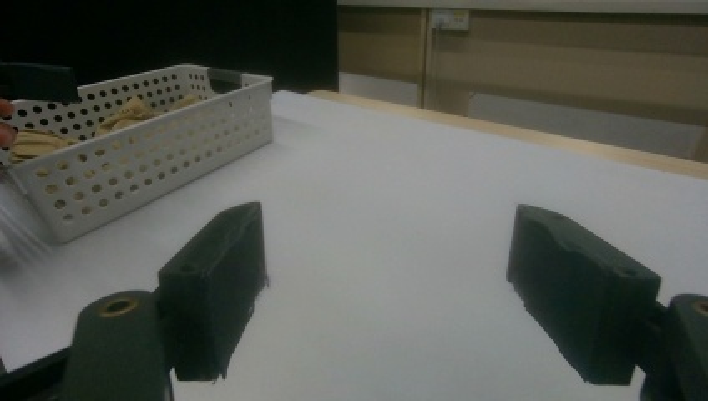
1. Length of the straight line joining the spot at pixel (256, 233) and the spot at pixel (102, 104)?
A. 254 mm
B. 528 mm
B. 528 mm
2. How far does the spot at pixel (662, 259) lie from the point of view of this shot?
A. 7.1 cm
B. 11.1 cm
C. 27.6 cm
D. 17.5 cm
C. 27.6 cm
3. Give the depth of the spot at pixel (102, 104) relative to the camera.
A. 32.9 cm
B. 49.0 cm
B. 49.0 cm
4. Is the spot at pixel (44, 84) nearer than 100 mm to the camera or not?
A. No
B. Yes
A. No
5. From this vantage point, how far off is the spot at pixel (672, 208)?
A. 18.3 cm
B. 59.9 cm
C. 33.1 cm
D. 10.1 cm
C. 33.1 cm
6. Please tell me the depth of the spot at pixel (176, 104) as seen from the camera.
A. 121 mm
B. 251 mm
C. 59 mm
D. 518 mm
D. 518 mm
